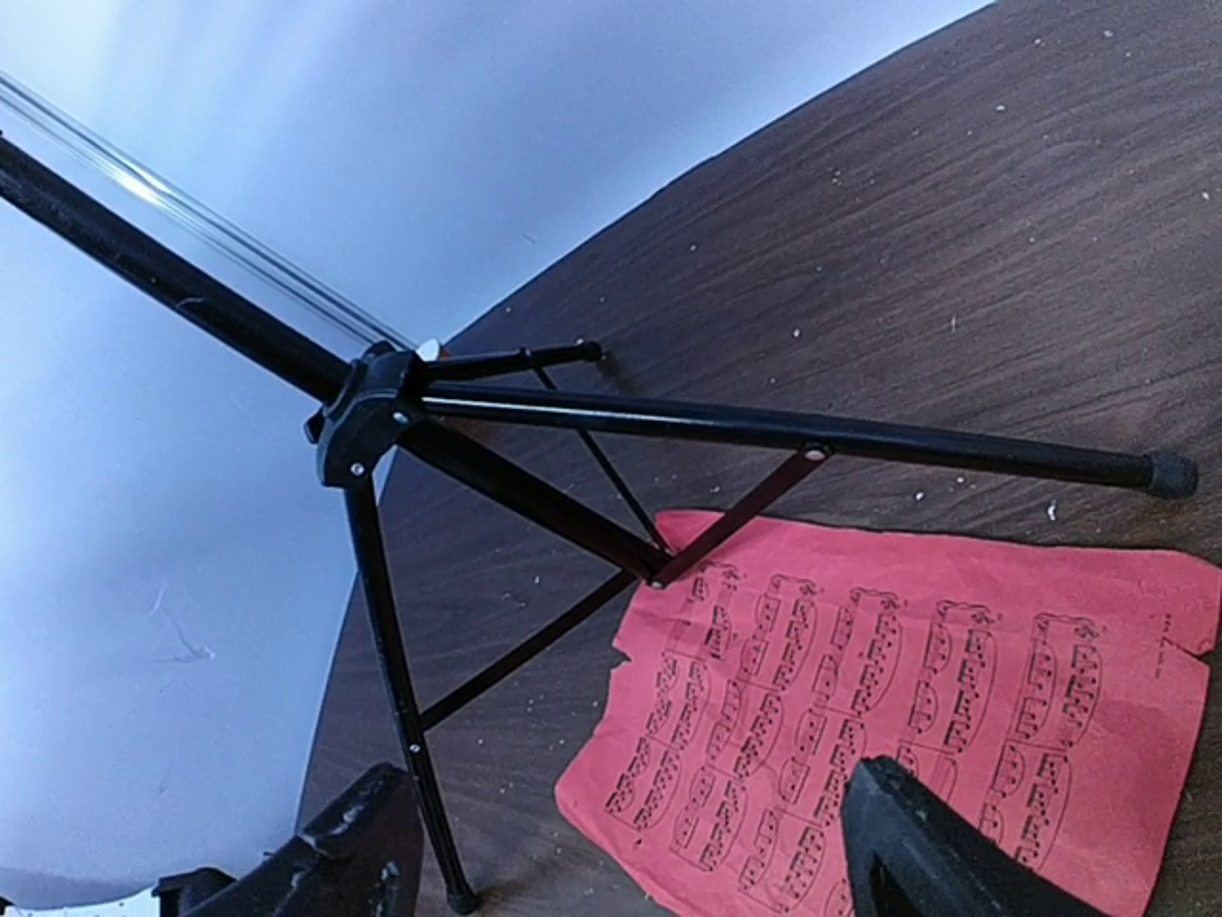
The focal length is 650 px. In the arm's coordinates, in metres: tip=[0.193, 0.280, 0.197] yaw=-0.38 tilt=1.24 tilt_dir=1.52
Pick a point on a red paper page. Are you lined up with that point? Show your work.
Red paper page: at (1033, 679)
Going straight down, the gripper lands at: (964, 822)
Error right in the image ~ 0.040 m
Error up in the image ~ 0.047 m
Image right, in the arm's axes = (cos(yaw), sin(yaw)) = (cos(-0.38), sin(-0.38)) = (0.929, -0.371)
Image up, in the arm's axes = (-sin(yaw), cos(yaw)) = (0.371, 0.929)
Move = error right * image right + error up * image up = 0.040 * (0.929, -0.371) + 0.047 * (0.371, 0.929) = (0.055, 0.029) m
New position = tip + move = (0.193, 0.280) + (0.055, 0.029) = (0.248, 0.309) m
Distance to move = sqrt(0.055**2 + 0.029**2) = 0.062 m
Lined up (within 0.02 m)? 0.062 >= 0.02, so no
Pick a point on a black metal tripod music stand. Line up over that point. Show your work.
Black metal tripod music stand: at (388, 400)
Going straight down, the gripper lands at: (964, 822)
Error right in the image ~ -0.097 m
Error up in the image ~ 0.143 m
Image right, in the arm's axes = (cos(yaw), sin(yaw)) = (cos(-0.38), sin(-0.38)) = (0.929, -0.371)
Image up, in the arm's axes = (-sin(yaw), cos(yaw)) = (0.371, 0.929)
Move = error right * image right + error up * image up = -0.097 * (0.929, -0.371) + 0.143 * (0.371, 0.929) = (-0.037, 0.169) m
New position = tip + move = (0.193, 0.280) + (-0.037, 0.169) = (0.156, 0.449) m
Distance to move = sqrt((-0.037)**2 + 0.169**2) = 0.173 m
Lined up before moving (within 0.02 m)? 0.173 >= 0.02, so no
